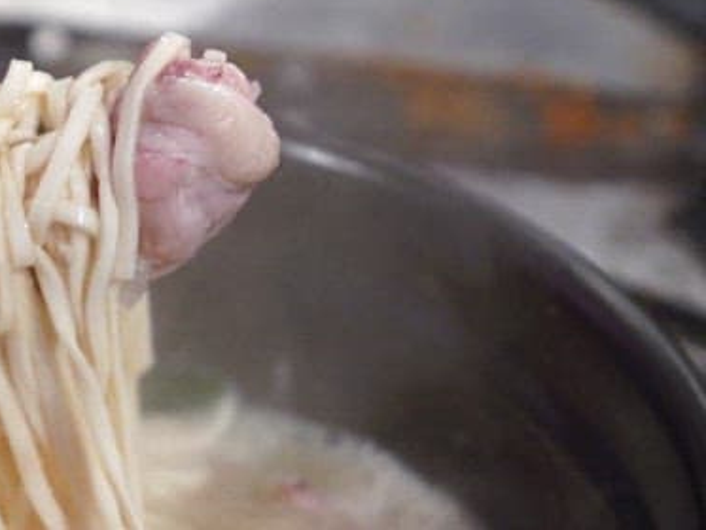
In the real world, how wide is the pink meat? 1.0 in.
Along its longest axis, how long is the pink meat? 1.7 in.
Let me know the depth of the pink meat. 18.8 in.
